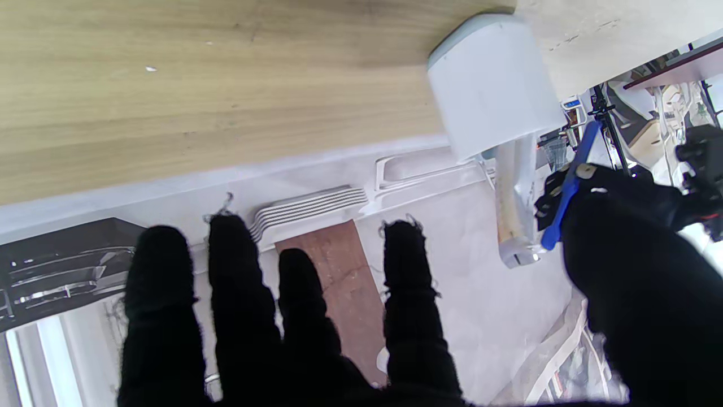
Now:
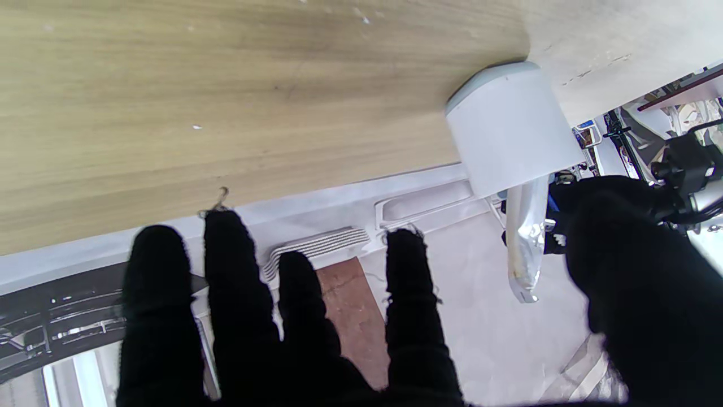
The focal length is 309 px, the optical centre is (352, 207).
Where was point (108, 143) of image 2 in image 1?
[49, 83]
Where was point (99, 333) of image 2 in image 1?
[63, 297]
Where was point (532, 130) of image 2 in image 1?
[513, 89]
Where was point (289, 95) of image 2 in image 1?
[253, 36]
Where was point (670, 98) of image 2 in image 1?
[655, 77]
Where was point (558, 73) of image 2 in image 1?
[545, 36]
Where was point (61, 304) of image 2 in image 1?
[23, 267]
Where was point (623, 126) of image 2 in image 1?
[608, 104]
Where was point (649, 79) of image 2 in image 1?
[638, 52]
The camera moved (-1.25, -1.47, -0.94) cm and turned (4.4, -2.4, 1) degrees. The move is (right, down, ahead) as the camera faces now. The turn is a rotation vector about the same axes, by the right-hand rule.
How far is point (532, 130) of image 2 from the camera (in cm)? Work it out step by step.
Match in image 1: (513, 89)
Lens distortion: small
Without the rotation = (513, 89) rotated by (-4.4, 2.4, -1) degrees = (523, 110)
Parallax in y = 110 − 130 = -20 px
Pixels from centre = 110 − 207 = -97 px
Depth = (focal length × move down − pixels from centre × move ahead) / parallax = (309 × (-1.47) − (-97) × (-0.94)) / (-20) = (-454.23 − 91.18) / (-20) = -545.41 / (-20) = 27.3 cm
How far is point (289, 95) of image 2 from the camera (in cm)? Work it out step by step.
Match in image 1: (253, 36)
Lens distortion: small
Without the rotation = (253, 36) rotated by (-4.4, 2.4, -1) degrees = (268, 69)
Parallax in y = 69 − 95 = -26 px
Pixels from centre = 69 − 207 = -138 px
Depth = (focal length × move down − pixels from centre × move ahead) / parallax = (309 × (-1.47) − (-138) × (-0.94)) / (-26) = (-454.23 − 129.72) / (-26) = -583.95 / (-26) = 22.5 cm
